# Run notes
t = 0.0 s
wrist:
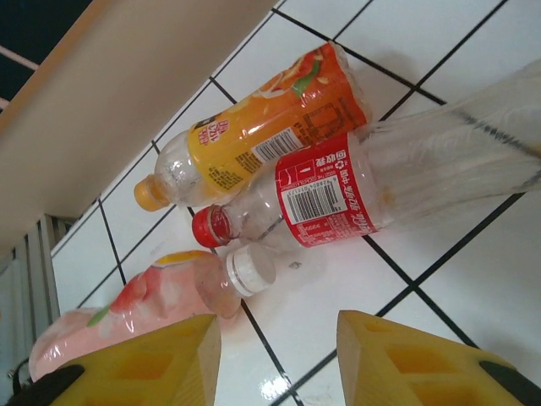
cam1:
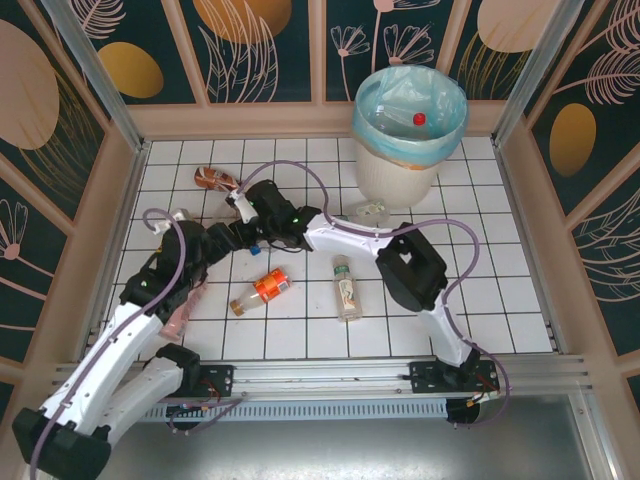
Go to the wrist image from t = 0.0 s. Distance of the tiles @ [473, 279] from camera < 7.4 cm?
No.

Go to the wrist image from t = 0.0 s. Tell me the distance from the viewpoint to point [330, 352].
Approx. 20.7 cm.

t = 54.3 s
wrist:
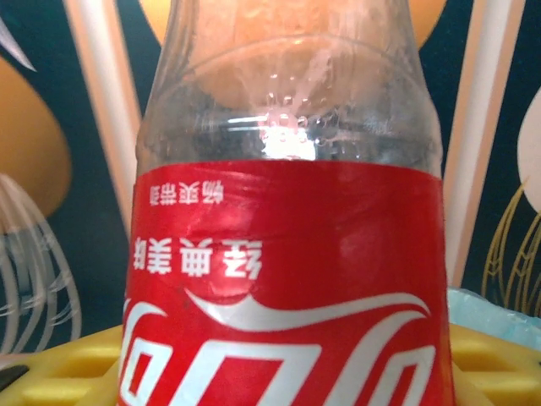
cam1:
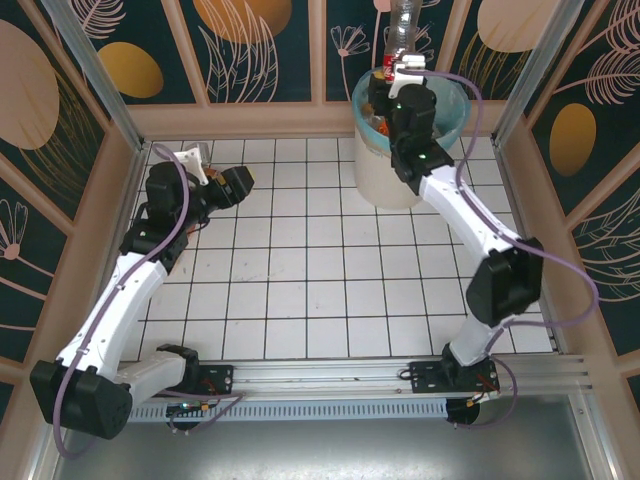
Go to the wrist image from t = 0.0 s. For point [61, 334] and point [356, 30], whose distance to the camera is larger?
Point [356, 30].

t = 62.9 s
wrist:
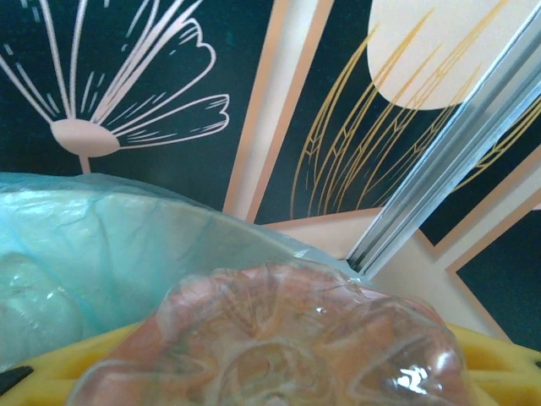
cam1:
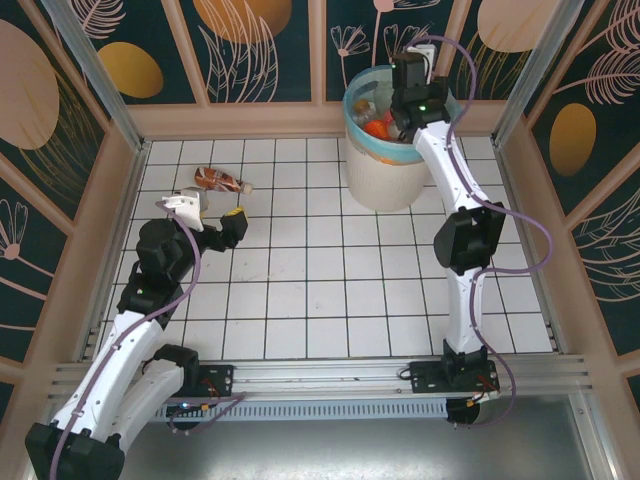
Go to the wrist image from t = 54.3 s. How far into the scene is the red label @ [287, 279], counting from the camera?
Approx. 5.2 cm.

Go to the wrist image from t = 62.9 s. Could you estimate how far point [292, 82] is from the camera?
Approx. 25.8 cm.

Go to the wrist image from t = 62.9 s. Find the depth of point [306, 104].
Approx. 28.1 cm.

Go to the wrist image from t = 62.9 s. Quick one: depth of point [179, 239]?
Approx. 15.1 cm.

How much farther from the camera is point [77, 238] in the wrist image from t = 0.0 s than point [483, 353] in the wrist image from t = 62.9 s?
33.8 cm.

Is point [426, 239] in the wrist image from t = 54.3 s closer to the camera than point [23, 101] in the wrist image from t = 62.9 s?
Yes.

